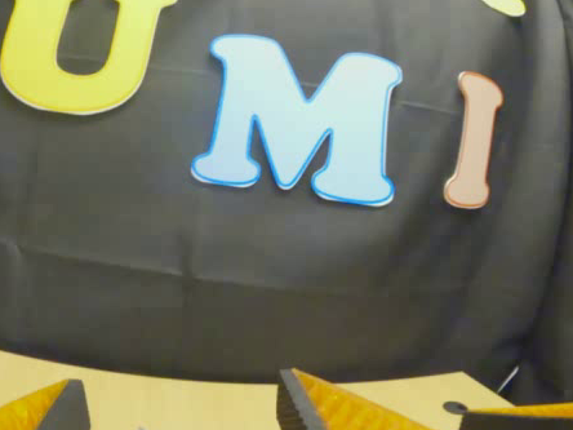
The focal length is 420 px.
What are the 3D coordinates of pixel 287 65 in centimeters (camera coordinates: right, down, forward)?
(1.3, -33.9, 78.5)

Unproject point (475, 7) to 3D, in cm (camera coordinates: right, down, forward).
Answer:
(55.5, -60.3, 90.4)

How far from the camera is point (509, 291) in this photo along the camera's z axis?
39.67 inches

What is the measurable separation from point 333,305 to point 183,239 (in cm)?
35.3

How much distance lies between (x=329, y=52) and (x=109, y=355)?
2.797 ft

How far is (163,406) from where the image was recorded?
23.73 inches

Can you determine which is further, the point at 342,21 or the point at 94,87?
the point at 342,21

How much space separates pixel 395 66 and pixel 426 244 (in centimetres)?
44.7

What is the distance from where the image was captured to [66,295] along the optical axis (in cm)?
71.0

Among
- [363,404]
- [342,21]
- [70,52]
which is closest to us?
[363,404]

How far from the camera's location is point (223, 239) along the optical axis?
783 millimetres

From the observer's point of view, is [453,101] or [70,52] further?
[453,101]

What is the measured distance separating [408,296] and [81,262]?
0.71 meters

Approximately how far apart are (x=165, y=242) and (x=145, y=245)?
4.0 centimetres

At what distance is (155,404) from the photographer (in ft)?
1.97

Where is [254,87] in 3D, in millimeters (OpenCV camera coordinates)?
(-54, -282, 771)

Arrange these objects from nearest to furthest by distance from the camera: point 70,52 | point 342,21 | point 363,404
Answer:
point 363,404 < point 70,52 < point 342,21

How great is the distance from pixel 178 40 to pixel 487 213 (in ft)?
2.74

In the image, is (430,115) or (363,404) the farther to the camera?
(430,115)

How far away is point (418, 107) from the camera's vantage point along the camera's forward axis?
0.87m

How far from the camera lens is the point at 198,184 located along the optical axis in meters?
0.76

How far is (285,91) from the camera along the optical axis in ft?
2.58

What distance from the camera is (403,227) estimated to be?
34.76 inches
